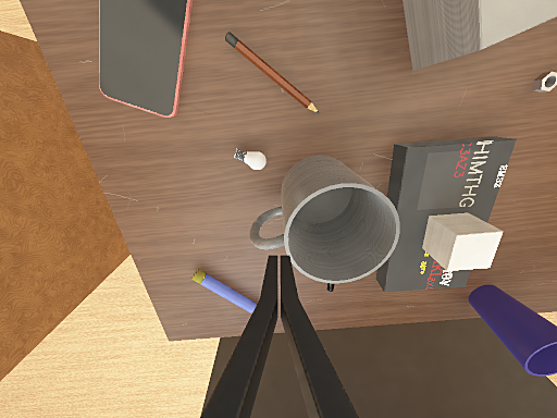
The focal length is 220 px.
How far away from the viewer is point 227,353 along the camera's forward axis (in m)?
0.62

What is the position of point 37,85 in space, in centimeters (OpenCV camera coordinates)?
(-49.9, -25.5, 45.5)

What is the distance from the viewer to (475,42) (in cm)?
15.0

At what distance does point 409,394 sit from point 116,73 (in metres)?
0.77

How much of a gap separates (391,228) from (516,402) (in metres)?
0.64

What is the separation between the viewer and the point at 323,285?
335 mm

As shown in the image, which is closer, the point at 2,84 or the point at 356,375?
the point at 2,84

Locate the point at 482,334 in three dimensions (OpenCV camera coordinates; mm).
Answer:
(559, 344, 603)

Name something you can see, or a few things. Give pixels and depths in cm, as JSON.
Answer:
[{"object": "box", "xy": [437, 194], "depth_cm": 24.7}, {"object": "mug", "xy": [331, 222], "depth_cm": 28.0}, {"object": "phone", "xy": [144, 52], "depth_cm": 20.8}, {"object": "cube", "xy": [461, 241], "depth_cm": 21.9}, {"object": "bulb", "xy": [251, 159], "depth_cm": 23.9}, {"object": "nut", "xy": [542, 80], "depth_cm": 22.1}]

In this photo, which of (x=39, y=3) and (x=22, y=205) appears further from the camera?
(x=22, y=205)

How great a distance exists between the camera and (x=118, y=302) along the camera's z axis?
1.29 m

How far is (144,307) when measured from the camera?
130.6 cm

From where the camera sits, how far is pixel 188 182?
0.27m

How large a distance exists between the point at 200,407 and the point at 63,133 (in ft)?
7.01

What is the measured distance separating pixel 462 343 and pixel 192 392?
6.121 ft

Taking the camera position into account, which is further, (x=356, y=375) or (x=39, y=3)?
(x=356, y=375)

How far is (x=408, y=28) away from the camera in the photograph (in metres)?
0.21

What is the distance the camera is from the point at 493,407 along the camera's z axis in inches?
18.20
